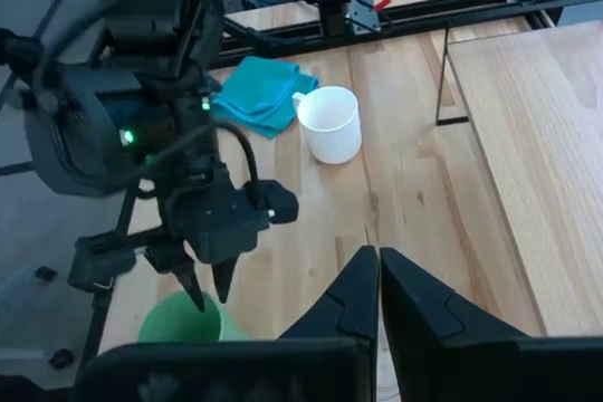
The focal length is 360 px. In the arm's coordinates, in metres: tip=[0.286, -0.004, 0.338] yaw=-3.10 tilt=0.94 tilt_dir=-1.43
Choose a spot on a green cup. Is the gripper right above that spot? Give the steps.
Green cup: at (175, 323)
Where the gripper would land: (400, 365)
Offset right in the image ≈ -0.236 m
Offset up in the image ≈ 0.053 m
Image right, in the arm's axes = (cos(yaw), sin(yaw)) = (cos(-3.10), sin(-3.10)) = (-0.999, -0.042)
Image up, in the arm's axes = (-sin(yaw), cos(yaw)) = (0.042, -0.999)
Move = offset right × image right + offset up × image up = -0.236 × (-0.999, -0.042) + 0.053 × (0.042, -0.999) = (0.238, -0.043) m
Target = tip + move = (0.286, -0.004) + (0.238, -0.043) = (0.524, -0.047) m
Distance to move = √(0.238² + (-0.043)²) = 0.242 m
Lined up (within 0.02 m)? 0.242 ≥ 0.02, so no
